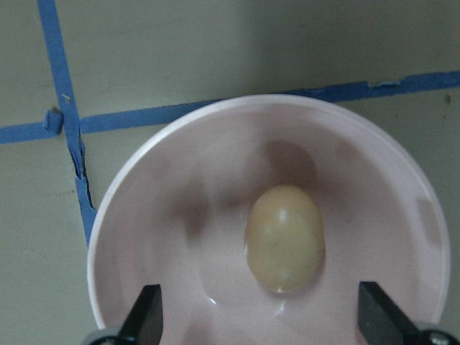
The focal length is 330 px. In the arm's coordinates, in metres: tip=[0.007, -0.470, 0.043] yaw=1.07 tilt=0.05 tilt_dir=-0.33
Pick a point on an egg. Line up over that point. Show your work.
Egg: pixel (285, 239)
Where the gripper would land: (255, 278)
Error right in the picture ≈ 0.015 m
Error up in the picture ≈ 0.022 m
Picture right, in the arm's axes = (cos(yaw), sin(yaw)) = (cos(1.07), sin(1.07)) = (0.480, 0.877)
Picture up, in the arm's axes = (-sin(yaw), cos(yaw)) = (-0.877, 0.480)
Move = error right · picture right + error up · picture up = 0.015 · (0.480, 0.877) + 0.022 · (-0.877, 0.480) = (-0.012, 0.024) m
Target = tip + move = (0.007, -0.470) + (-0.012, 0.024) = (-0.005, -0.446) m
Length of the move = √((-0.012)² + 0.024²) = 0.027 m
Lined up to begin with (within 0.02 m)? 0.027 ≥ 0.02, so no
